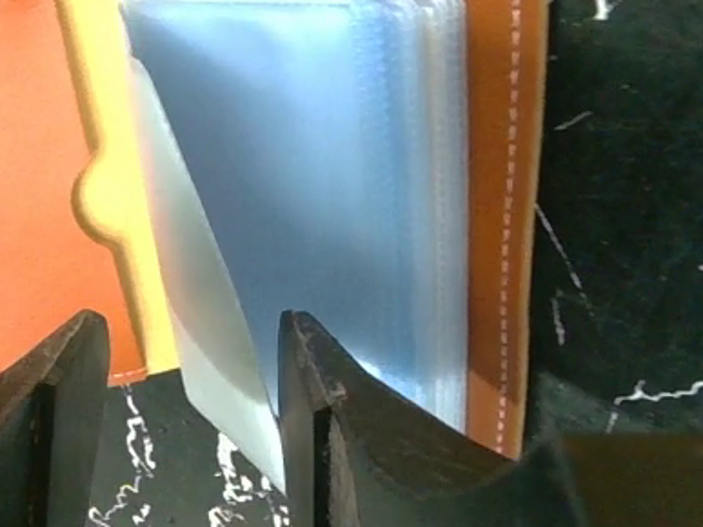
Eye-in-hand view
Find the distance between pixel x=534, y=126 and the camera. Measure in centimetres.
12.8 centimetres
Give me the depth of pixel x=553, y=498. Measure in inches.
1.5 inches
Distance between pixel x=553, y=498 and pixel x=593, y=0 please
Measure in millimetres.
96 millimetres
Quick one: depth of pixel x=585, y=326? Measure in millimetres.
145 millimetres
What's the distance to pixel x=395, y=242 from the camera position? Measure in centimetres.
13.4 centimetres
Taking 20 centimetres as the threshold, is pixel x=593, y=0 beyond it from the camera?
nope
